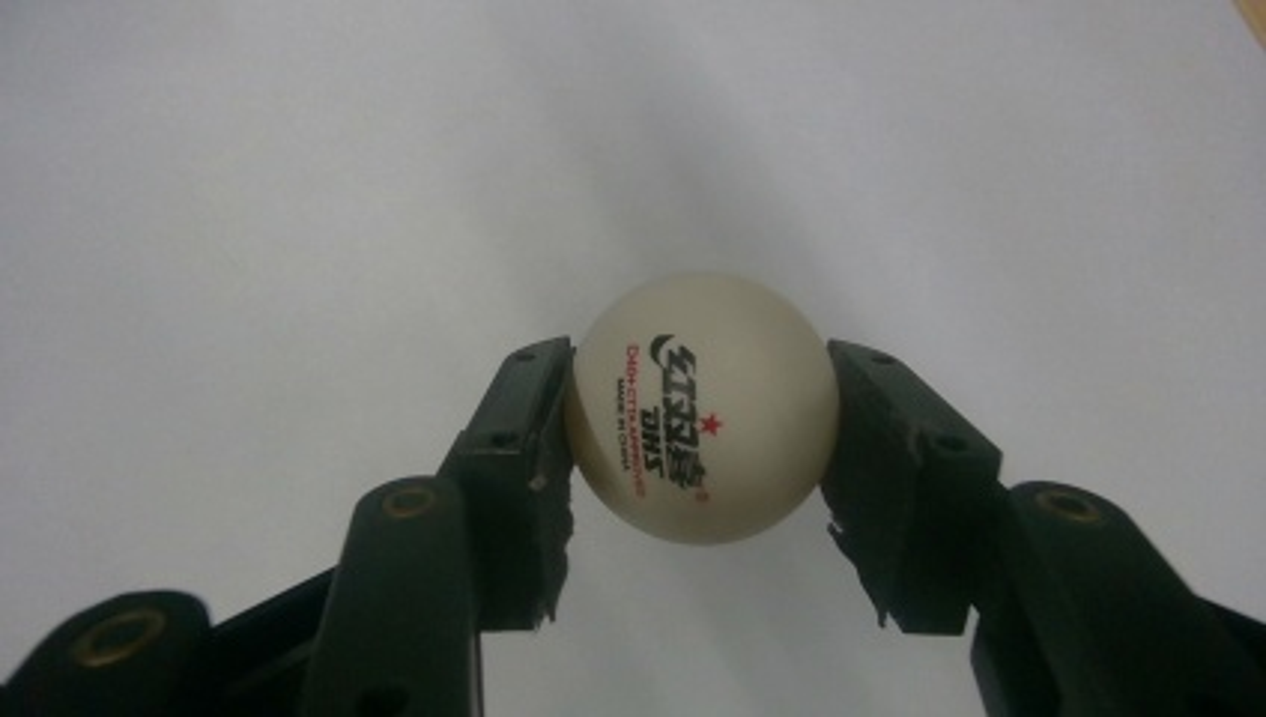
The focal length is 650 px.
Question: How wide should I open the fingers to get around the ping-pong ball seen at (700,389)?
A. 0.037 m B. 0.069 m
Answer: A.

